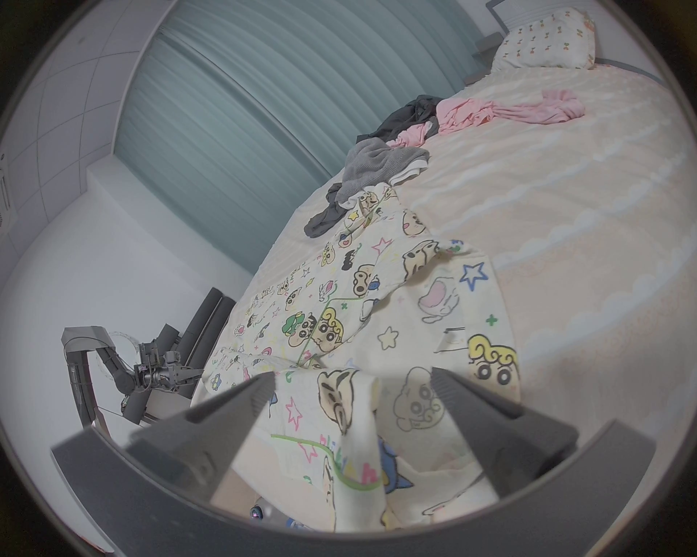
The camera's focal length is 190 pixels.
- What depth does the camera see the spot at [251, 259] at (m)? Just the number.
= 2.199
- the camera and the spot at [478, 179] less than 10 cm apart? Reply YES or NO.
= NO.
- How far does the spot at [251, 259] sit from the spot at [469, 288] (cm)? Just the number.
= 245.9
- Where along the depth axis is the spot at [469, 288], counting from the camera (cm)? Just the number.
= 13.0
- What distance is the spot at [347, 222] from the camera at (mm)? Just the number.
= 336
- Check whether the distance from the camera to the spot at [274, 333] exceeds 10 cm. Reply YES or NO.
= YES.
